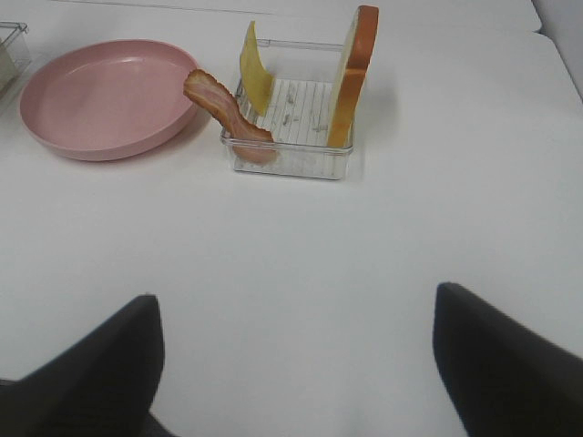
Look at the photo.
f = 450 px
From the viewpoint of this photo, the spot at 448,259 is 41.5 centimetres away.
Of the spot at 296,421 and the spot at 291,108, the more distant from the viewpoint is the spot at 291,108.
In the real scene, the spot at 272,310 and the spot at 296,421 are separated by 8.7 centimetres, point to point.
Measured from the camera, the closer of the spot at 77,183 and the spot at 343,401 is the spot at 343,401.
